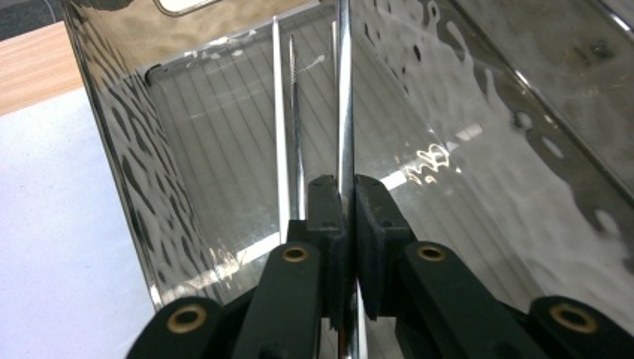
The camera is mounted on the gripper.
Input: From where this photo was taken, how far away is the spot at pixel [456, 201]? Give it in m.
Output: 0.183 m.
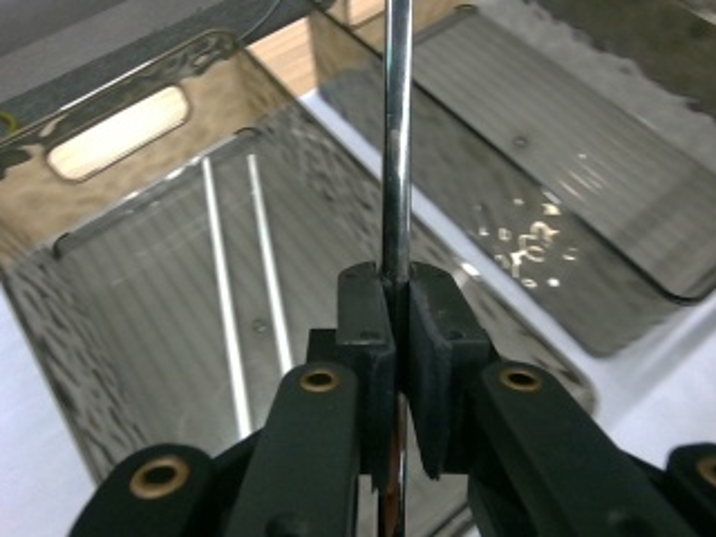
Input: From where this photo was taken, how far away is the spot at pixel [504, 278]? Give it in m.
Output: 0.272 m.
